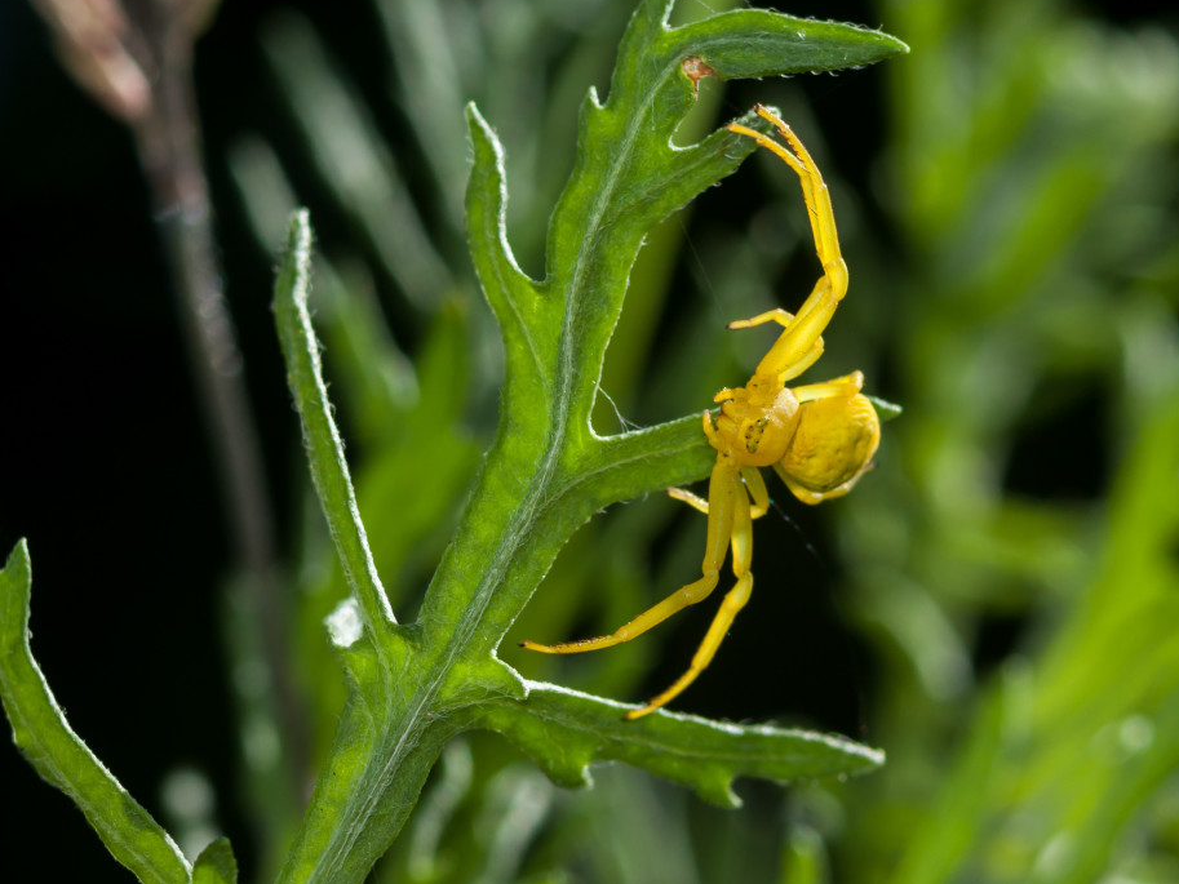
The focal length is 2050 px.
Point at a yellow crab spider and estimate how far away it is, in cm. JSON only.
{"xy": [770, 435], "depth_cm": 6.8}
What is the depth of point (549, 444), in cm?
5.3
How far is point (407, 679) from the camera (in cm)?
5.3
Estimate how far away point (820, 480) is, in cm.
6.7
